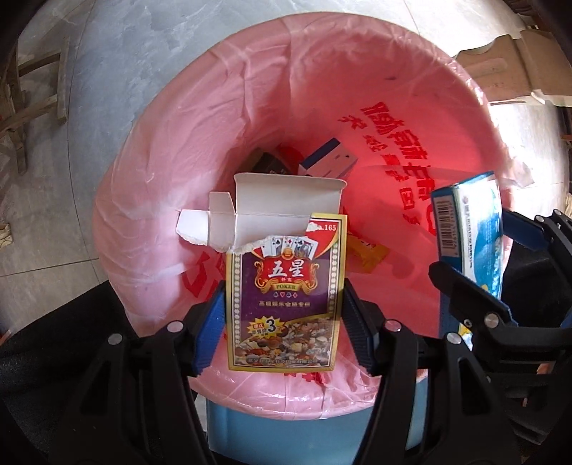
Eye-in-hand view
the surface at (x=309, y=108) camera depth: 5.7 in
more remote of the surface at (x=374, y=114) and the surface at (x=366, y=339): the surface at (x=374, y=114)
the surface at (x=317, y=118) depth from viewpoint: 7.0 in
